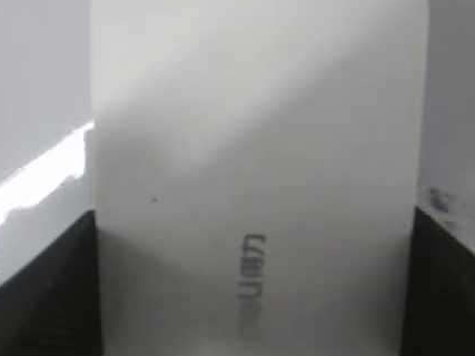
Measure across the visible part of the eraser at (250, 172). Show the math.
Physical size ≈ 6.0 cm
Opposite edges: (96, 172), (416, 172)
Size in pixels = 416 − 96 = 320 px
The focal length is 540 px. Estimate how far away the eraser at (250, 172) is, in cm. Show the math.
Depth = focal length × physical size / size in pixels = 540 × 6.0 / 320 = 10.1 cm
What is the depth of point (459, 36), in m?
0.137
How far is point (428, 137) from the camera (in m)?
0.144
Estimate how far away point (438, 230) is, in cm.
10.4
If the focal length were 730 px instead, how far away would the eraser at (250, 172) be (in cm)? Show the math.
Depth = focal length × physical size / size in pixels = 730 × 6.0 / 320 = 13.7 cm
